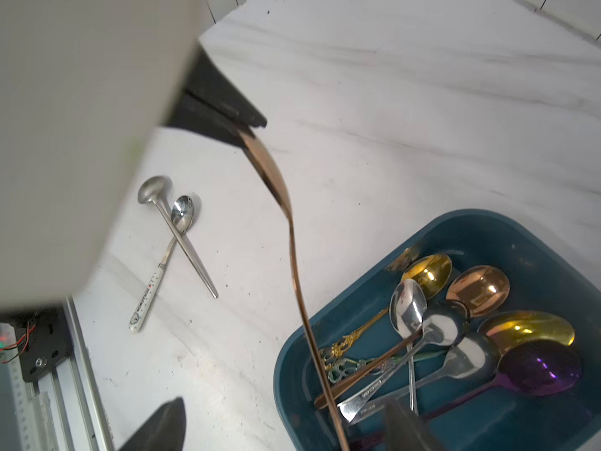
Carrying the gold spoon @ column 431, row 271 to the purple spoon @ column 538, row 368 means a horizontal move to the right in the frame.
The gold spoon @ column 431, row 271 is the target; the vertical direction the purple spoon @ column 538, row 368 needs to travel in the image is up.
